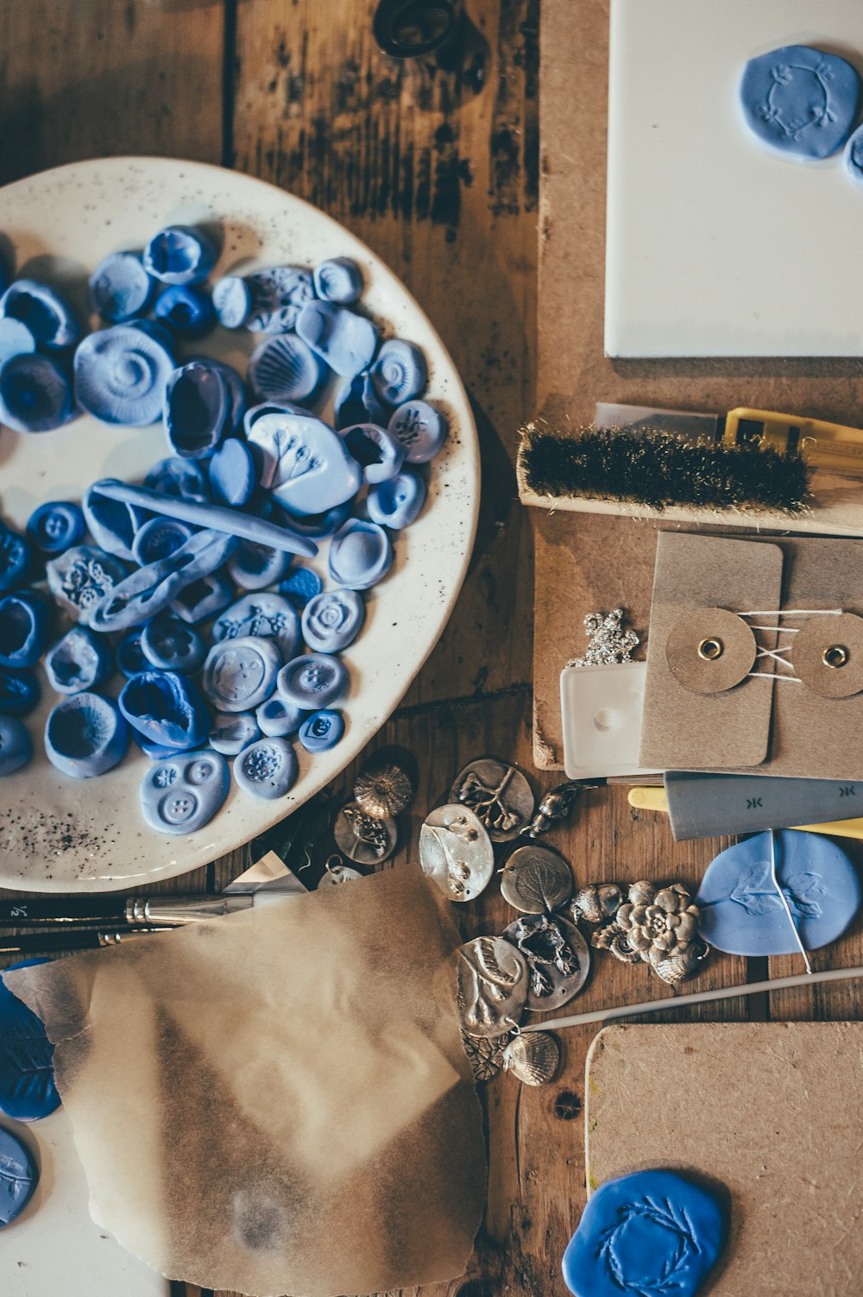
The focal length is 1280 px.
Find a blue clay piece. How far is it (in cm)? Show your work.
Pixel: (800, 100)
Edge pixels: (741, 79), (854, 120)
Apparent span = √((854 − 741)² + (120 − 79)²) = 120 px
Actual span ≈ 2.9 cm
Depth = focal length × actual span / apparent span = 1280 × 2.9 / 120 = 30.9 cm
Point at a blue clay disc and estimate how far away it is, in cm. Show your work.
Pixel: (758, 900)
Edge pixels: (701, 910), (857, 877)
Apparent span = √((857 − 701)² + (910 − 877)²) = 159 px
Actual span ≈ 4.0 cm
Depth = focal length × actual span / apparent span = 1280 × 4.0 / 159 = 32.2 cm
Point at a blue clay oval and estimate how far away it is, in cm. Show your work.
Pixel: (86, 735)
Edge pixels: (67, 773), (128, 686)
Apparent span = √((128 − 67)² + (773 − 686)²) = 106 px
Actual span ≈ 2.6 cm
Depth = focal length × actual span / apparent span = 1280 × 2.6 / 106 = 31.4 cm
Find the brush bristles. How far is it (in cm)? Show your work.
Pixel: (661, 471)
Edge pixels: (520, 456), (806, 484)
Apparent span = √((806 − 520)² + (484 − 456)²) = 287 px
Actual span ≈ 6.9 cm
Depth = focal length × actual span / apparent span = 1280 × 6.9 / 287 = 30.8 cm
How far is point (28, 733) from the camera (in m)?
0.32
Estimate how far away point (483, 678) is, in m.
0.34
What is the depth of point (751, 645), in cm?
31.5
